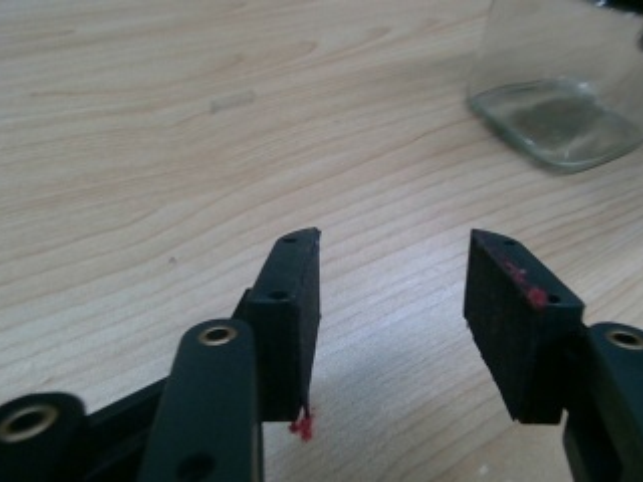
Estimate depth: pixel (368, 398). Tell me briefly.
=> Pixel (368, 398) has a depth from the camera of 4.7 in.
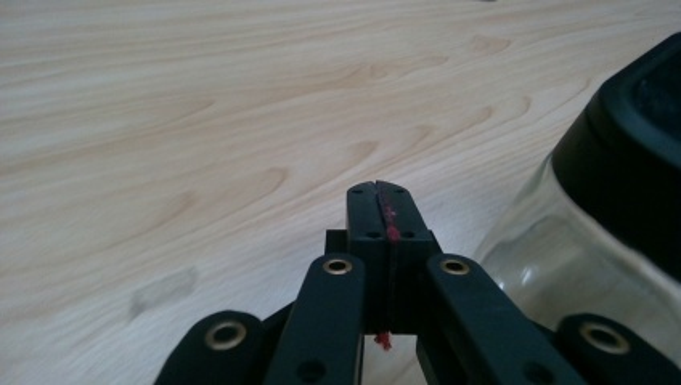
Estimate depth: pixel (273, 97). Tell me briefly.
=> Pixel (273, 97) has a depth from the camera of 7.8 in.
